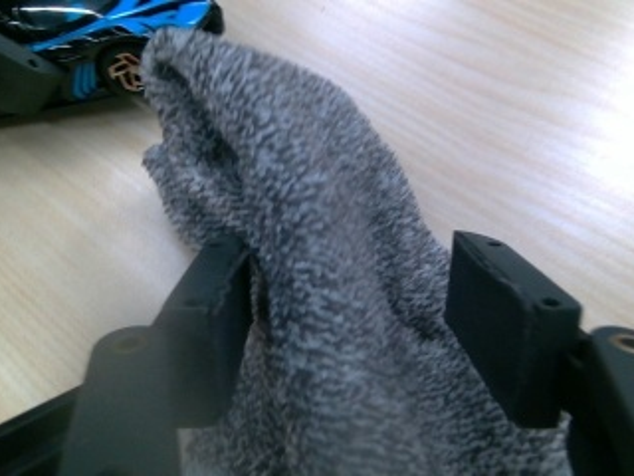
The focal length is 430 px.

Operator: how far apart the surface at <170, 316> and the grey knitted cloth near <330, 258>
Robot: 3.2 cm.
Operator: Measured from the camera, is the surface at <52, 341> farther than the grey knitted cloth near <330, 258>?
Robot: Yes.
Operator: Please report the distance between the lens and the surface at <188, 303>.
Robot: 6.9 cm.
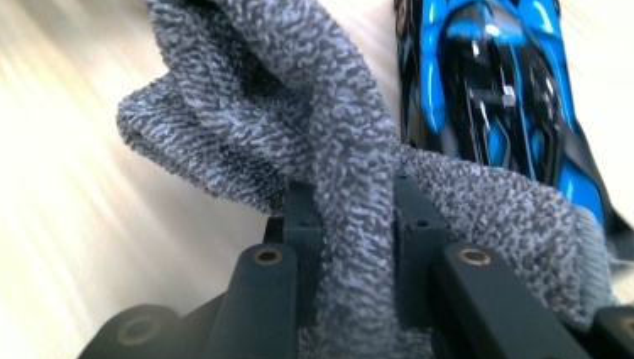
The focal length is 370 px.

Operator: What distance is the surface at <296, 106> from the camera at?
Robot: 9.2 cm.
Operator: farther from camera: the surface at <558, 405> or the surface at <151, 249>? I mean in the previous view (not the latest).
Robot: The surface at <151, 249>.
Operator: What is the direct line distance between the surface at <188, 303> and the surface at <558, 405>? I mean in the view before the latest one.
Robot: 6.4 cm.
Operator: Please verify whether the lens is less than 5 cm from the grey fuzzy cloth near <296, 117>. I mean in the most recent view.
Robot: No.
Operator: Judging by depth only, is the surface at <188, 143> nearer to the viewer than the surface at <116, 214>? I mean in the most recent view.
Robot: Yes.
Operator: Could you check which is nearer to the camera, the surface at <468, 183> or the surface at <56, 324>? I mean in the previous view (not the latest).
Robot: The surface at <56, 324>.
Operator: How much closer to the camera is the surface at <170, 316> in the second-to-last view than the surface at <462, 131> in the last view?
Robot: 6.6 cm.
